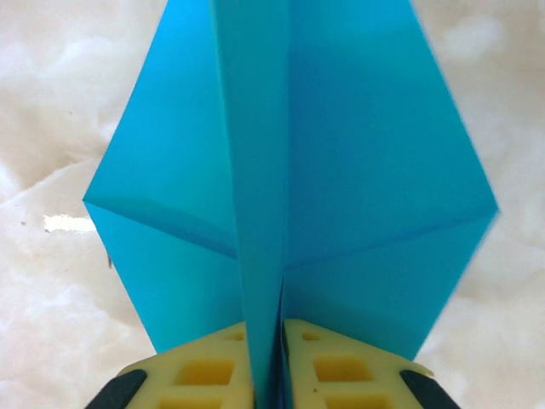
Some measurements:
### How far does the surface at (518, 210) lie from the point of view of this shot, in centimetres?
Approximately 10.8 centimetres

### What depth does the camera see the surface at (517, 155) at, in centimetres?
Approximately 10.7 centimetres

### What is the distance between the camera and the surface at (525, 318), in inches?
Approximately 4.4 inches

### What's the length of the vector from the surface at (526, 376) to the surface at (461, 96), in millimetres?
Approximately 96 millimetres

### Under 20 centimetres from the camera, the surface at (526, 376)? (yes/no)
Yes

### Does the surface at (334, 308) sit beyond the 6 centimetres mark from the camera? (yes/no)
Yes

